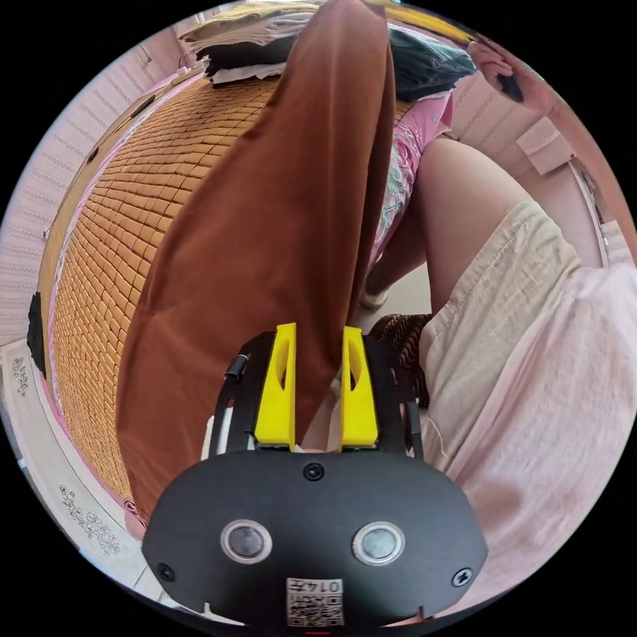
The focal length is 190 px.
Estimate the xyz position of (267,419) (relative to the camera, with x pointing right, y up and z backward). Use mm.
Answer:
(-21, -36, -65)

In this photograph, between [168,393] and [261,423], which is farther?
[168,393]

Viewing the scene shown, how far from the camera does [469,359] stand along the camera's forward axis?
0.508 feet

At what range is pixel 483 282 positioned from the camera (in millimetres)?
152

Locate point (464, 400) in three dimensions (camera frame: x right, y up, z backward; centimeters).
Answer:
(14.3, -7.5, -14.6)

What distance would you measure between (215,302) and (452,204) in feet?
1.142

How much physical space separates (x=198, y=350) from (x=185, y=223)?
18.0cm

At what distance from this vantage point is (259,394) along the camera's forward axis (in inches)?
2.93

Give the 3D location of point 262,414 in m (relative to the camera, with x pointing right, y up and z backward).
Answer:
(-0.023, -0.035, -0.067)

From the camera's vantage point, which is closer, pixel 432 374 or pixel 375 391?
pixel 375 391

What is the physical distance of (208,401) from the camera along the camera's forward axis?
212 mm

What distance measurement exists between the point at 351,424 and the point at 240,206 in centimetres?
26.7

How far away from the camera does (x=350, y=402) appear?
0.074m

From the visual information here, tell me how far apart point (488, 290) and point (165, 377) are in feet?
1.389

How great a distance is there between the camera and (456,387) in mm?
160

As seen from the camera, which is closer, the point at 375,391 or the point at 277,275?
the point at 375,391

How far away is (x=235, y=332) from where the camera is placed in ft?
0.698

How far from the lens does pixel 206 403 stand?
211mm

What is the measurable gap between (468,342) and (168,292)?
1.261 ft

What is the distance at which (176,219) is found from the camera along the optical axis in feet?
0.629

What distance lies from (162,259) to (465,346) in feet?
1.321
